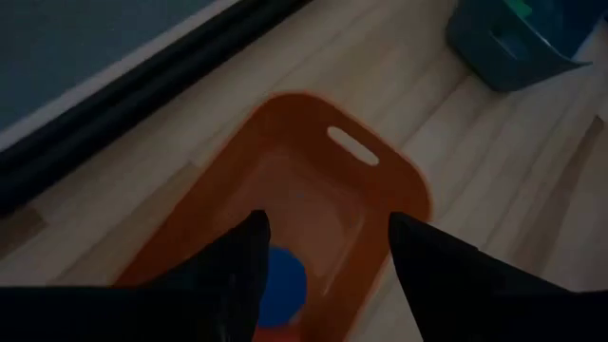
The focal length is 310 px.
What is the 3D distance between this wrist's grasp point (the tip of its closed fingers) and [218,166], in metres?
0.061

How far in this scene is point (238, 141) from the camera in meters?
0.141

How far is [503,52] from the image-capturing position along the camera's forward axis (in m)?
0.228

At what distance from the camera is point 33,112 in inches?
6.39

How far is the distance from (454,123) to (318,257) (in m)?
0.146

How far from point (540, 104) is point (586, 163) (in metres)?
0.062

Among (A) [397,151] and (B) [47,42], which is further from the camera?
(B) [47,42]

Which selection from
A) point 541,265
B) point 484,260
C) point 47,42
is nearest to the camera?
point 484,260

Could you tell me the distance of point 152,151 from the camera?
0.177 metres

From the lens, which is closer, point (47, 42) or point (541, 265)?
point (47, 42)

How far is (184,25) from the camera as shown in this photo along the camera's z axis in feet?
0.619

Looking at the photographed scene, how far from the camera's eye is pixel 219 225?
0.170 meters

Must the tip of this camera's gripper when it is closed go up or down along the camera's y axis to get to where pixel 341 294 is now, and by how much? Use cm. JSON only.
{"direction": "down", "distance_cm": 4.6}

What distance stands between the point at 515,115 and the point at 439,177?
96 mm

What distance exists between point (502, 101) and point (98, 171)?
11.48 inches

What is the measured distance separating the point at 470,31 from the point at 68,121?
0.901 ft

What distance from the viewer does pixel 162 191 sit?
173 mm

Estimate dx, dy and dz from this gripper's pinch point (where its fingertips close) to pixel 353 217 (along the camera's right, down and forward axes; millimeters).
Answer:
(19, 7, 80)

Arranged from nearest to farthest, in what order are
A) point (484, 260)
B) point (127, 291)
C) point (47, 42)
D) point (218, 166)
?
point (127, 291) → point (484, 260) → point (218, 166) → point (47, 42)

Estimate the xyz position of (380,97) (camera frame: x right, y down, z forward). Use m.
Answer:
(0.053, -0.055, 0.222)

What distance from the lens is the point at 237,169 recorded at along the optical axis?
16.3 centimetres

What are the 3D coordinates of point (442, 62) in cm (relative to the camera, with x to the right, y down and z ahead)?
(10.8, -8.9, 24.3)

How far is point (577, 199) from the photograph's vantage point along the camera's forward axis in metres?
0.243

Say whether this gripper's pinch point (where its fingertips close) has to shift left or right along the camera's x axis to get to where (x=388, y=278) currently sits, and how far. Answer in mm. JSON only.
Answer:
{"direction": "right", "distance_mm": 41}

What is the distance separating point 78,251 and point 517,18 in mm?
304

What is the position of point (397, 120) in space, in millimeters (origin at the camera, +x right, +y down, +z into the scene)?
(65, -39, 220)

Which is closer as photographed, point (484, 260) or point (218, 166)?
point (484, 260)
